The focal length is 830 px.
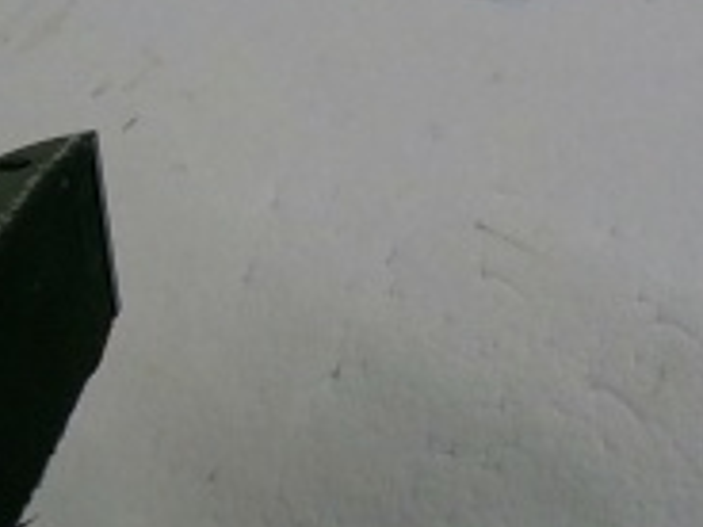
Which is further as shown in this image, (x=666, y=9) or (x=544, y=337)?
(x=666, y=9)

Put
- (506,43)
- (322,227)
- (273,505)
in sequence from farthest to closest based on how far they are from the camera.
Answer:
(506,43)
(322,227)
(273,505)

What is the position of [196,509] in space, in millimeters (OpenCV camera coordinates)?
(-26, 41, 140)

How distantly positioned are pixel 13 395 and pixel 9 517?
11 mm

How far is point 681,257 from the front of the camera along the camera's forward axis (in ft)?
0.529

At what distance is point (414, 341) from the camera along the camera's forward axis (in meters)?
0.155

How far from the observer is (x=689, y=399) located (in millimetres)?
145

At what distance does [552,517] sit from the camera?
13.6 cm

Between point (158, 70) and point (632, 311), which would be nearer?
point (632, 311)

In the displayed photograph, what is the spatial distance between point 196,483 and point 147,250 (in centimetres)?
5.1

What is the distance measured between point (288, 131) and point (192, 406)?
67 mm

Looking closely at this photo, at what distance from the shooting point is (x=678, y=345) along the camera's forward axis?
15.1 cm

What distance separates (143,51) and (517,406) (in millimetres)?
125

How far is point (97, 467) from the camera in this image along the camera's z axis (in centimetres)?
14.5

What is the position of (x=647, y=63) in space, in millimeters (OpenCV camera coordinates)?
(69, -47, 191)

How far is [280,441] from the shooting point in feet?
0.478

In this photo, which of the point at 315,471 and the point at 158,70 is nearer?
the point at 315,471

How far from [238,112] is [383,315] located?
63 mm

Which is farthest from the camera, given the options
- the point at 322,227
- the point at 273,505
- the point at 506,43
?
the point at 506,43

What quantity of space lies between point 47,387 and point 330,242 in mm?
86

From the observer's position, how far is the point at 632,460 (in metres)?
0.140

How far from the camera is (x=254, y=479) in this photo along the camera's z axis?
0.467ft

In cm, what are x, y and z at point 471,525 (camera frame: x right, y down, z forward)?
(1.9, 4.2, 13.6)
